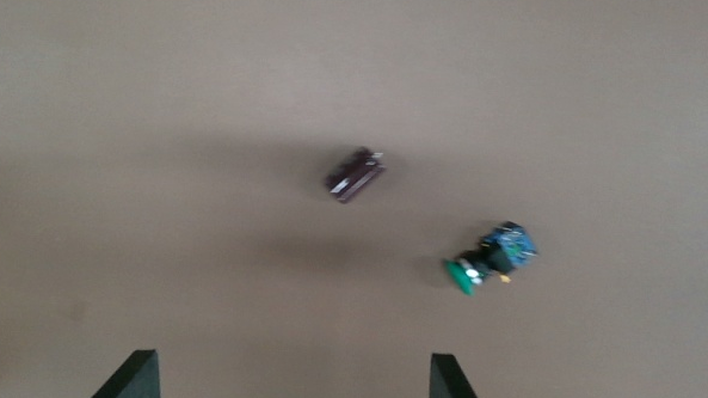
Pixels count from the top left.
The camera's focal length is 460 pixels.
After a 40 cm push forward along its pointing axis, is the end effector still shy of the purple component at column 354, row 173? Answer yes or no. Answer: no
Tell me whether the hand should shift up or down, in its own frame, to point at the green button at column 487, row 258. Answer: down
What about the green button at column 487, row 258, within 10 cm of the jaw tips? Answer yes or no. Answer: no
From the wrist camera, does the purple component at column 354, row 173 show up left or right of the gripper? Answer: right
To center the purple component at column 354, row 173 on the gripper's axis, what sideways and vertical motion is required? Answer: right 3.6 cm, then up 4.8 cm
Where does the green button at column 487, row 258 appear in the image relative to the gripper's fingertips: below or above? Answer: above
